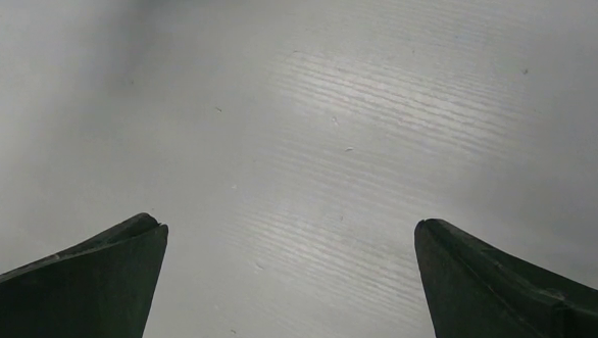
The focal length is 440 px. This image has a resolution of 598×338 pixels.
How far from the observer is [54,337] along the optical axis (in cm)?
8.3

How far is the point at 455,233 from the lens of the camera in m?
0.121

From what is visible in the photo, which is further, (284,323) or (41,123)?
(41,123)

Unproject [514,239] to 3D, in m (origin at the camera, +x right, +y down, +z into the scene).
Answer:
(0.129, 0.042, 0.262)

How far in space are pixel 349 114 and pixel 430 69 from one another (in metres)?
0.059

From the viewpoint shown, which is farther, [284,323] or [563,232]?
[284,323]

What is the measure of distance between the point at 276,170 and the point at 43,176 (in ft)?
0.813

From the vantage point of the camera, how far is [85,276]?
95 millimetres

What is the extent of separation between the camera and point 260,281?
328 millimetres

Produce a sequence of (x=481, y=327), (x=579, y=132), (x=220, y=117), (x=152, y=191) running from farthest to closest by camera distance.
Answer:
(x=152, y=191) > (x=220, y=117) > (x=579, y=132) > (x=481, y=327)

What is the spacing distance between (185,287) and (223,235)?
0.058 m

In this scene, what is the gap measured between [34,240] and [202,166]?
0.209m

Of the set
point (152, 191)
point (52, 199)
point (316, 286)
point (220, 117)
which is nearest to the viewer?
point (316, 286)

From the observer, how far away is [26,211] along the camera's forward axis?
42.8 cm

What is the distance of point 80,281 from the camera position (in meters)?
0.093

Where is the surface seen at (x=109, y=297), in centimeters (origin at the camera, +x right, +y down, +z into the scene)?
(-4.6, 3.2, 10.7)

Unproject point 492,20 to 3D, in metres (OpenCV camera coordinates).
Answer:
(0.117, -0.090, 0.266)

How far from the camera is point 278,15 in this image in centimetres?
32.1

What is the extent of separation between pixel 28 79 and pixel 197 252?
0.828ft

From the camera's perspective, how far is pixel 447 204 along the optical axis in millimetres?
277

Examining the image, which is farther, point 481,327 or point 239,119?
point 239,119

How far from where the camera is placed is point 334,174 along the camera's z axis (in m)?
0.305

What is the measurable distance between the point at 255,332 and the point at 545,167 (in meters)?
0.227
